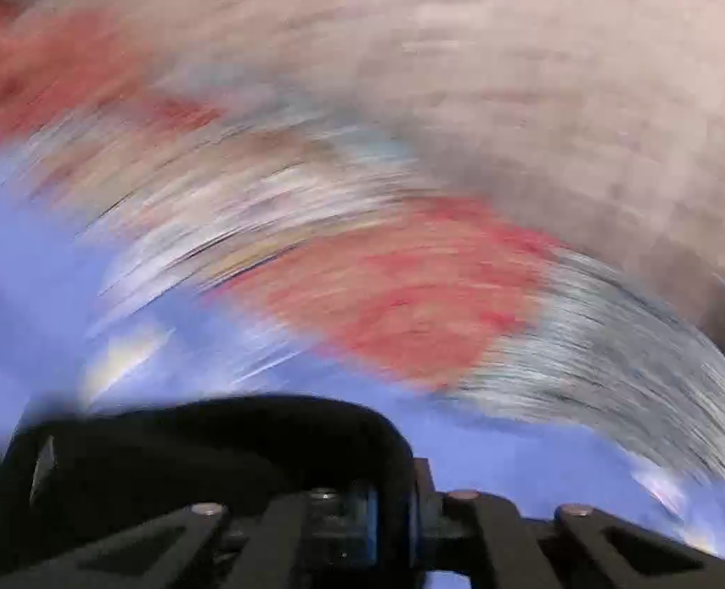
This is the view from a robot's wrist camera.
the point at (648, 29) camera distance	38 in.
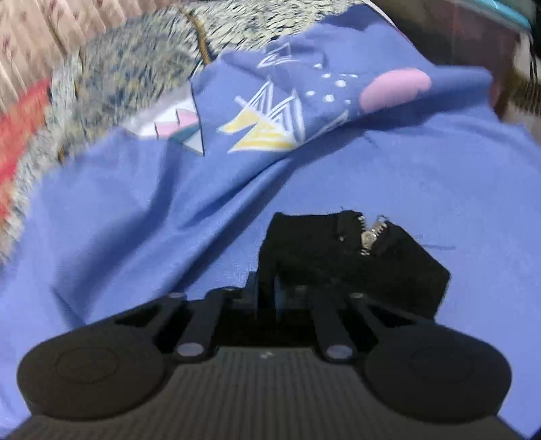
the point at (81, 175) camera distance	6 in.
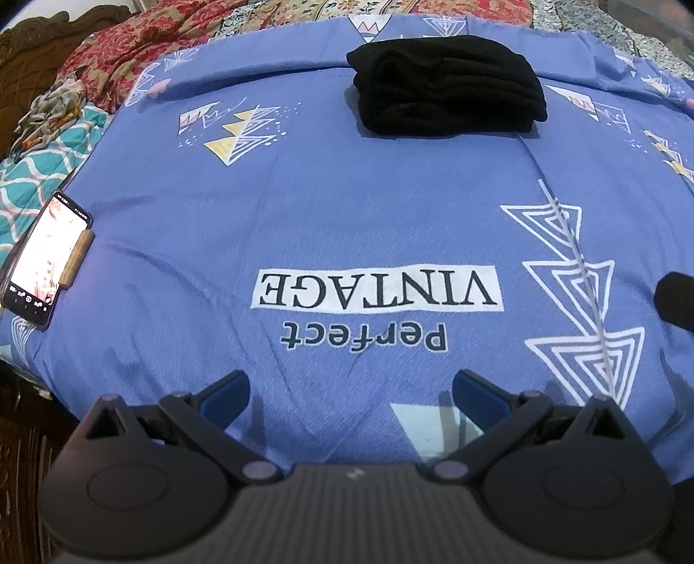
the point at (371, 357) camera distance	7 in.
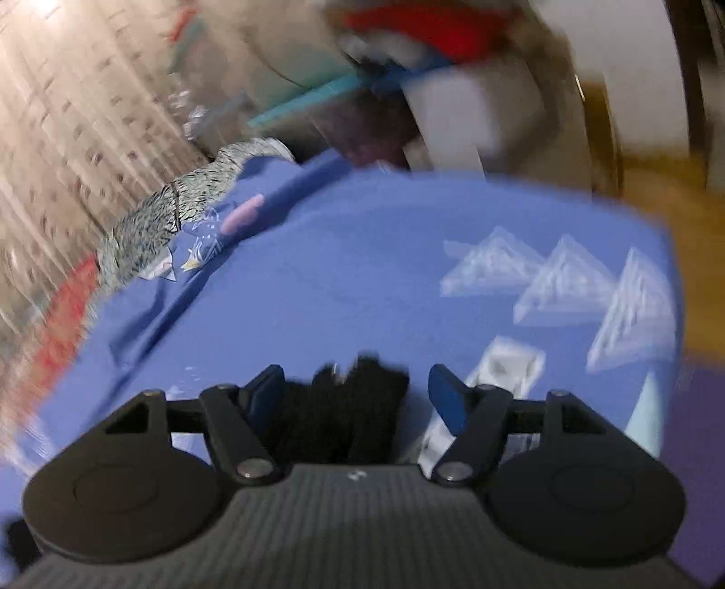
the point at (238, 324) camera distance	11 in.
